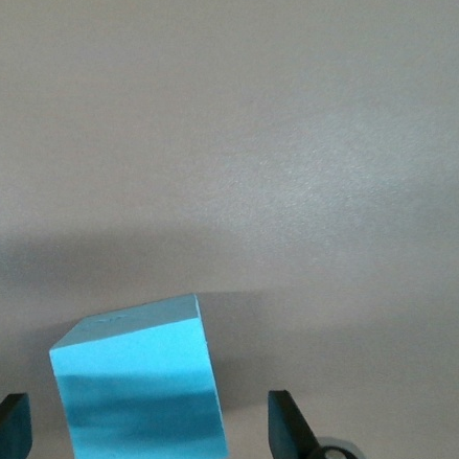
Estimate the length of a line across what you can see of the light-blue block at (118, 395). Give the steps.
Actual size ≈ 6.0 cm
Opposite edges: (65, 407), (212, 375)
Size in the image = √((212 − 65)² + (407 − 375)²) = 150 px
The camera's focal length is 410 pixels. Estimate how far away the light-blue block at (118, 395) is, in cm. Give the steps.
Depth = focal length × actual size ÷ size in the image = 410 × 6.0 ÷ 150 = 16.4 cm
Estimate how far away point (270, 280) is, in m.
0.212
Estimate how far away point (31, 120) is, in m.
0.207
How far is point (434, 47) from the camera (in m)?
0.204
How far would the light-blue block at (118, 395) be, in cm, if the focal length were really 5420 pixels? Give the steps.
Depth = focal length × actual size ÷ size in the image = 5420 × 6.0 ÷ 150 = 216.8 cm
